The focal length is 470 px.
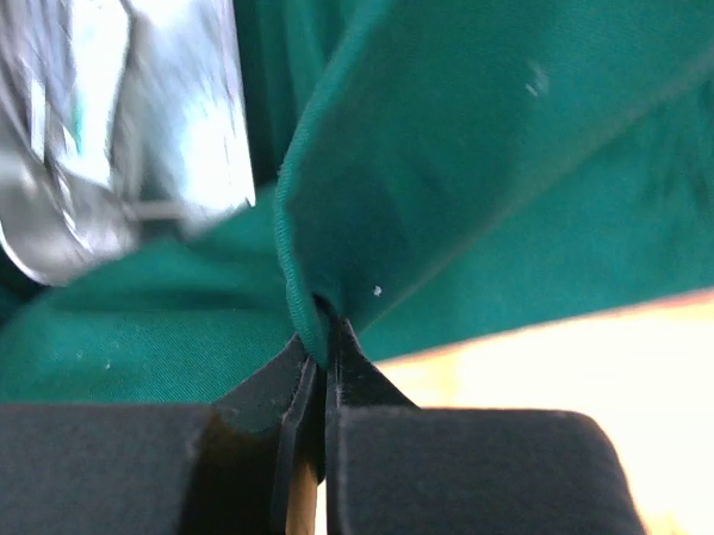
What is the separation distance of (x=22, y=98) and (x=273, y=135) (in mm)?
148

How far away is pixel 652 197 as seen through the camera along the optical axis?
215 mm

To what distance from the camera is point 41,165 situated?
0.861ft

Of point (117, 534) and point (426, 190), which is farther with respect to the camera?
point (426, 190)

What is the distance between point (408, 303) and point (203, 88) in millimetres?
159

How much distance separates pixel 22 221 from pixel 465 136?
242mm

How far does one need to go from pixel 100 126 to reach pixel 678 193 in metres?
0.301

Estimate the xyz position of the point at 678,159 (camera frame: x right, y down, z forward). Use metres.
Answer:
(0.146, -0.049, 0.210)

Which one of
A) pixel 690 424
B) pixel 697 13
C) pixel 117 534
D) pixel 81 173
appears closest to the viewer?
pixel 117 534

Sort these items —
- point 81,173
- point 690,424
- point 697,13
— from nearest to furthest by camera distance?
1. point 697,13
2. point 690,424
3. point 81,173

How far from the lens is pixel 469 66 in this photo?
20.1 centimetres

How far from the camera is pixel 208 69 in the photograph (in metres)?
0.243

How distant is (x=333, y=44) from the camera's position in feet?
0.733

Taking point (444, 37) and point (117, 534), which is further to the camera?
point (444, 37)

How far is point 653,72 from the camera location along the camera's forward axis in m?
0.196

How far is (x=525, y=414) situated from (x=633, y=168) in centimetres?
22.1

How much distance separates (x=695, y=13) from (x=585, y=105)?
5.0 cm

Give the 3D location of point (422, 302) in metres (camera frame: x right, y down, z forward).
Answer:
(0.035, 0.018, 0.248)

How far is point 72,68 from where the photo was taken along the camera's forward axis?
0.254 m

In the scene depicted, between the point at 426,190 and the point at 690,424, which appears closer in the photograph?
the point at 426,190

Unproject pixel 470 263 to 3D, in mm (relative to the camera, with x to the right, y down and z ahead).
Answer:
(58, -2, 239)

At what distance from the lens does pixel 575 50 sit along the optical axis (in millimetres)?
196

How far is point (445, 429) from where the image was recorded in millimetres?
33
